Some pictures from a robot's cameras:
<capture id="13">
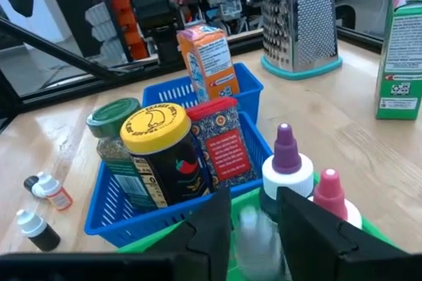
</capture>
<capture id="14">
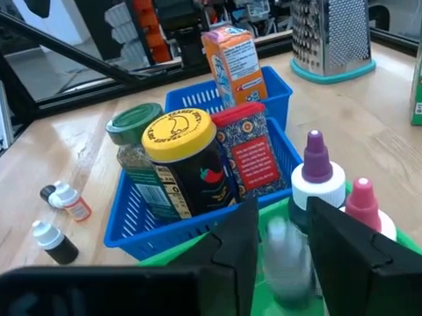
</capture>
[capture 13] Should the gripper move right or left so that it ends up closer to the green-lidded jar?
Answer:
left
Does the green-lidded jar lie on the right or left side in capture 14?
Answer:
left
